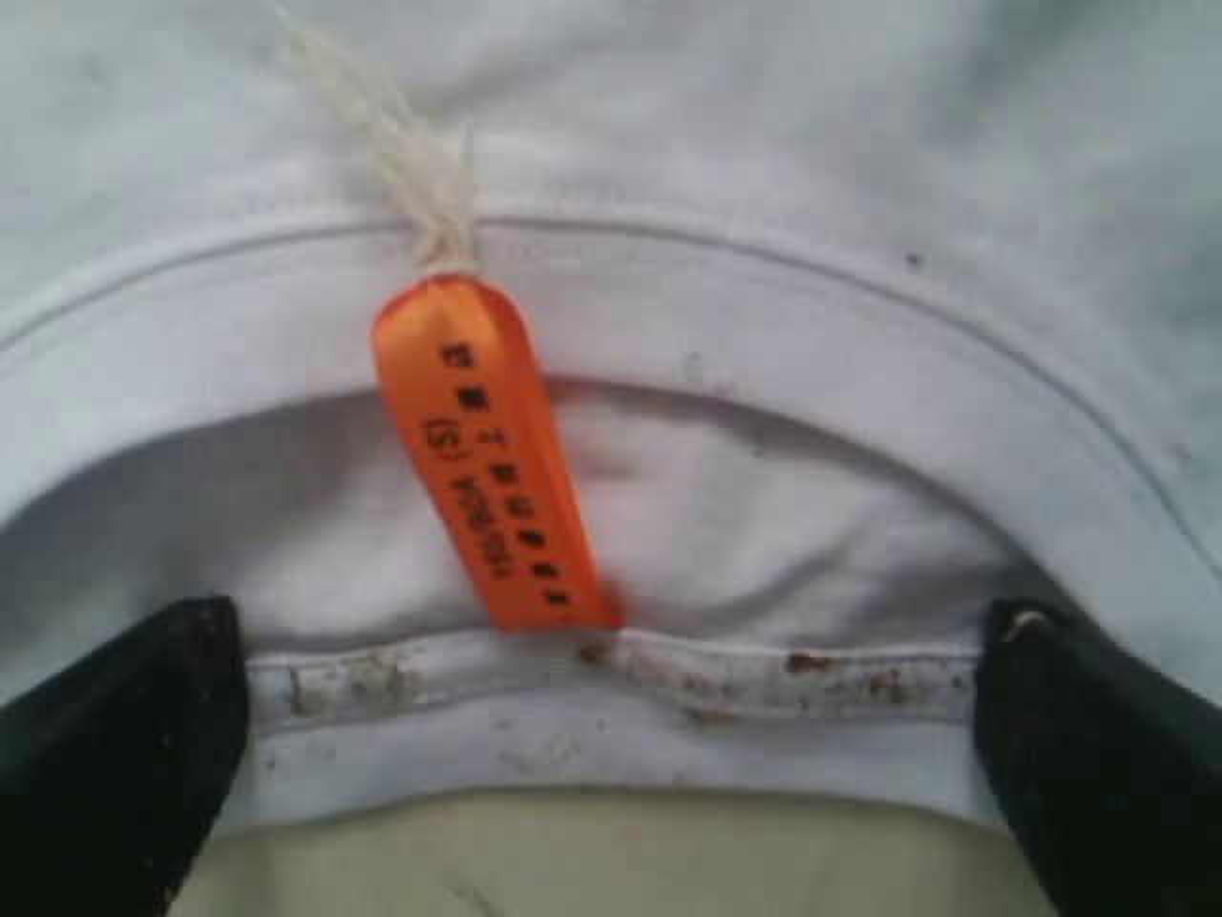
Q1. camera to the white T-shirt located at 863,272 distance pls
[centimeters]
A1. Around 10.7 cm

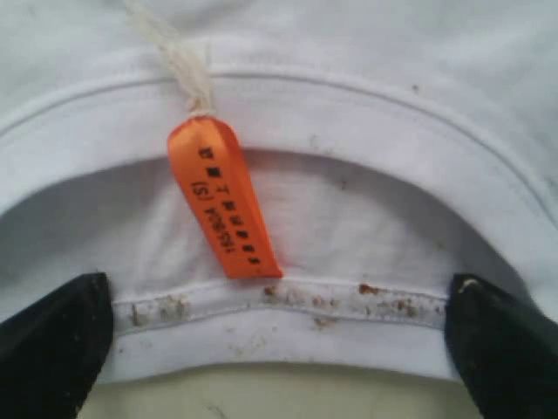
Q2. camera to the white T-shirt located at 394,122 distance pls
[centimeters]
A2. Around 10.4 cm

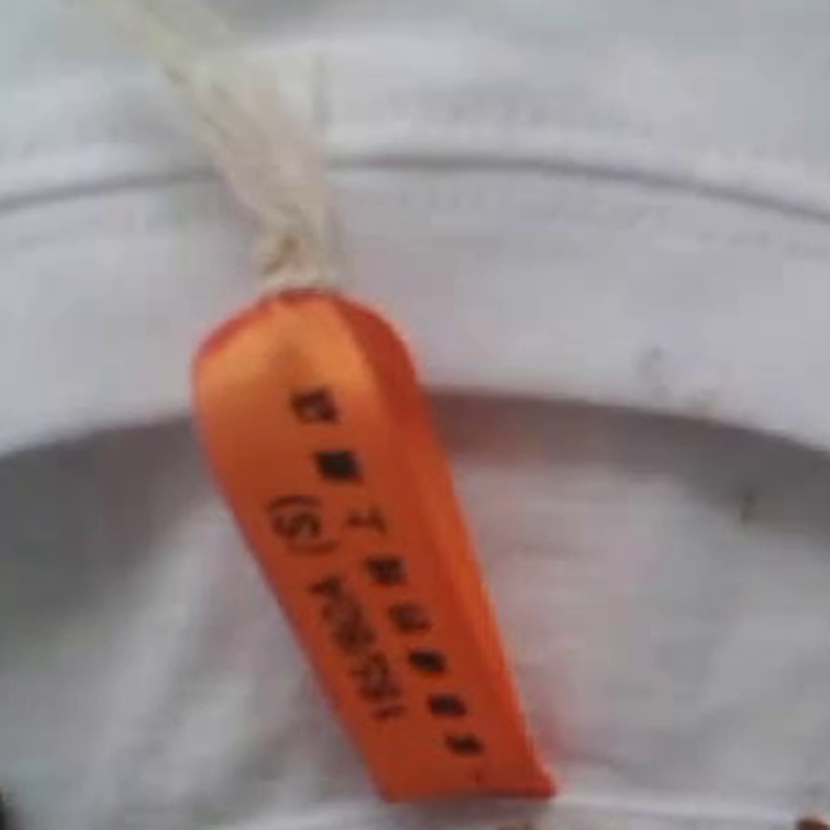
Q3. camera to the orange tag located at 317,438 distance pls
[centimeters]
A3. Around 9.3 cm

